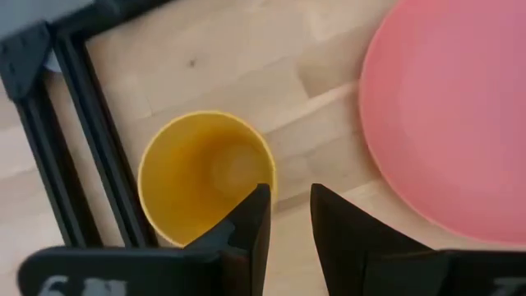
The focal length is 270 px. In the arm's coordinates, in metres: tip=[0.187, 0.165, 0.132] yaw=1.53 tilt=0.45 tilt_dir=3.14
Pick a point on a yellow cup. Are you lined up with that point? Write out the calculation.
Yellow cup: at (205, 174)
Spot straight below the gripper: (280, 185)
Gap right in the image ≈ -0.062 m
Gap up in the image ≈ 0.010 m
Image right, in the arm's axes = (cos(yaw), sin(yaw)) = (cos(1.53), sin(1.53)) = (0.041, 0.999)
Image up, in the arm's axes = (-sin(yaw), cos(yaw)) = (-0.999, 0.041)
Move = gap right × image right + gap up × image up = -0.062 × (0.041, 0.999) + 0.010 × (-0.999, 0.041) = (-0.013, -0.062) m
Goal = tip + move = (0.187, 0.165) + (-0.013, -0.062) = (0.174, 0.103) m
Length of the move = √((-0.013)² + (-0.062)²) = 0.063 m
Lined up (within 0.02 m)? 0.063 ≥ 0.02, so no
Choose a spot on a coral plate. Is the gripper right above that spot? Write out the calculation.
Coral plate: at (452, 115)
Spot straight below the gripper: (280, 185)
Gap right in the image ≈ 0.156 m
Gap up in the image ≈ 0.062 m
Image right, in the arm's axes = (cos(yaw), sin(yaw)) = (cos(1.53), sin(1.53)) = (0.041, 0.999)
Image up, in the arm's axes = (-sin(yaw), cos(yaw)) = (-0.999, 0.041)
Move = gap right × image right + gap up × image up = 0.156 × (0.041, 0.999) + 0.062 × (-0.999, 0.041) = (-0.056, 0.158) m
Goal = tip + move = (0.187, 0.165) + (-0.056, 0.158) = (0.131, 0.323) m
Length of the move = √((-0.056)² + 0.158²) = 0.168 m
Lined up (within 0.02 m)? 0.168 ≥ 0.02, so no
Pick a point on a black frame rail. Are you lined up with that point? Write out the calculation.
Black frame rail: at (90, 141)
Spot straight below the gripper: (280, 185)
Gap right in the image ≈ -0.170 m
Gap up in the image ≈ 0.040 m
Image right, in the arm's axes = (cos(yaw), sin(yaw)) = (cos(1.53), sin(1.53)) = (0.041, 0.999)
Image up, in the arm's axes = (-sin(yaw), cos(yaw)) = (-0.999, 0.041)
Move = gap right × image right + gap up × image up = -0.170 × (0.041, 0.999) + 0.040 × (-0.999, 0.041) = (-0.047, -0.168) m
Goal = tip + move = (0.187, 0.165) + (-0.047, -0.168) = (0.140, -0.003) m
Length of the move = √((-0.047)² + (-0.168)²) = 0.174 m
Lined up (within 0.02 m)? 0.174 ≥ 0.02, so no
